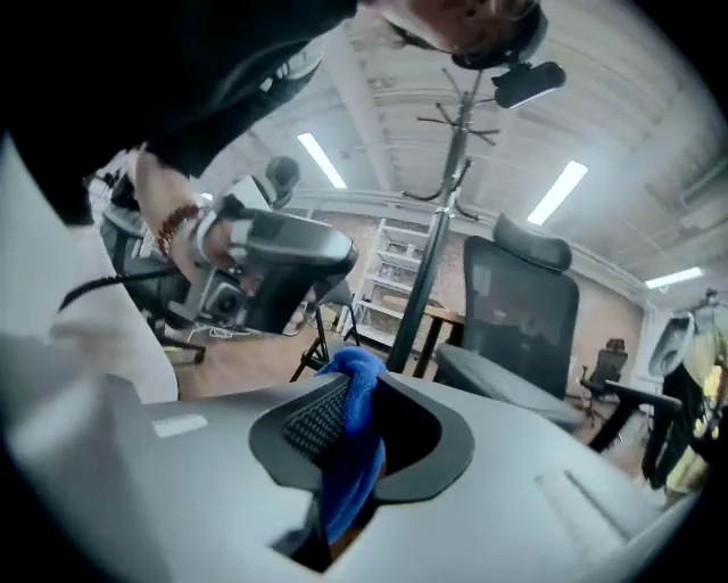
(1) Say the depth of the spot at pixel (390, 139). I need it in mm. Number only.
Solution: 1882
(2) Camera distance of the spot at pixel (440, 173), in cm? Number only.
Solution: 217.6
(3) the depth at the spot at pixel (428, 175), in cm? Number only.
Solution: 231.6
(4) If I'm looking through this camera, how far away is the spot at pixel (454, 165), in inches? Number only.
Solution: 15.6
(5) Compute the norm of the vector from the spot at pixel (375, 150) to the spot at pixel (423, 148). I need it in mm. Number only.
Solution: 645
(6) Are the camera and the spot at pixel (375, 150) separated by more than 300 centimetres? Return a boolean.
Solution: False
